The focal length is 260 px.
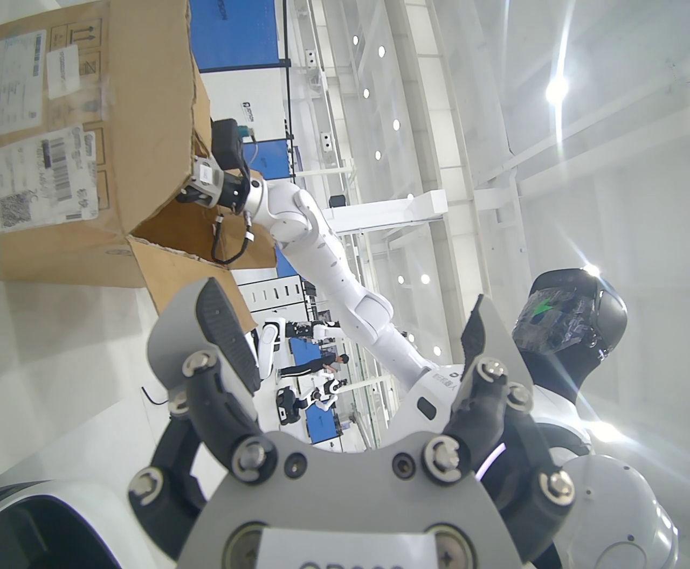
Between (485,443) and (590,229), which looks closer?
(485,443)

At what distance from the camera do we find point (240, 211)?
0.435 meters

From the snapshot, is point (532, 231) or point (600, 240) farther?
point (532, 231)

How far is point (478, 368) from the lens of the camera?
0.083 meters

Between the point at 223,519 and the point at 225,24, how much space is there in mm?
3156

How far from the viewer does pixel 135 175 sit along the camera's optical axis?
18.4cm

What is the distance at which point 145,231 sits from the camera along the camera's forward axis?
468 mm

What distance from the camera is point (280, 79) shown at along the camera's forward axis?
2.679 metres

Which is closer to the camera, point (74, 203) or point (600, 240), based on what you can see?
point (74, 203)

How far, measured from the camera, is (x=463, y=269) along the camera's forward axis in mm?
4945

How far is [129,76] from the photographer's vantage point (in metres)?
0.180

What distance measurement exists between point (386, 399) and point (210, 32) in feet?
23.327

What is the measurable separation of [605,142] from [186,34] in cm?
453.2

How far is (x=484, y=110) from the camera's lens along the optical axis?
4.391 metres

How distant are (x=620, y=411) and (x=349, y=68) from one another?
8.317m

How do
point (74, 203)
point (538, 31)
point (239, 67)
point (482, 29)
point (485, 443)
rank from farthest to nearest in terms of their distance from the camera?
point (482, 29), point (538, 31), point (239, 67), point (74, 203), point (485, 443)

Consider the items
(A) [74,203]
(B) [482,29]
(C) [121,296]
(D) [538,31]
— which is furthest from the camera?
(B) [482,29]

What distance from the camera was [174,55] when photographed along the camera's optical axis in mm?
153

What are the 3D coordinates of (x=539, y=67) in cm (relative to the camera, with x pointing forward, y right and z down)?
(330.8, 260.7, -304.4)

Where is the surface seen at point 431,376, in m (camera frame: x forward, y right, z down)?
(0.527, 0.162, 0.190)

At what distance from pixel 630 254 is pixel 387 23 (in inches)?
234.46

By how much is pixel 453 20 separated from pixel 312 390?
756.2 centimetres

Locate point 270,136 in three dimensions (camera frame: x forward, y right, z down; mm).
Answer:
(3644, -1180, -2146)
